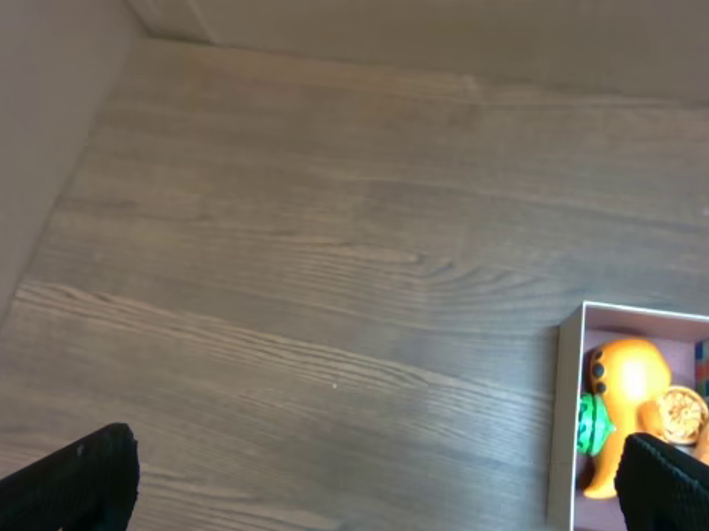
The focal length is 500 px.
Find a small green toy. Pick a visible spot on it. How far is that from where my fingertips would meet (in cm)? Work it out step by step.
Where the fingertips would meet: at (376, 449), depth ≈ 9.5 cm
Small green toy: at (597, 427), depth ≈ 41.7 cm
Forward = object depth - fingertip depth = 41.7 - 9.5 = 32.2 cm
Right of the fingertips ≈ 18.5 cm
Down from the fingertips ≈ 9.6 cm
Distance = √(forward² + right² + down²) = √(32.2² + 18.5² + 9.6²) = 38.4 cm
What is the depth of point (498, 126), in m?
0.593
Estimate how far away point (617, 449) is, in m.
0.413
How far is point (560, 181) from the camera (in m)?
0.561
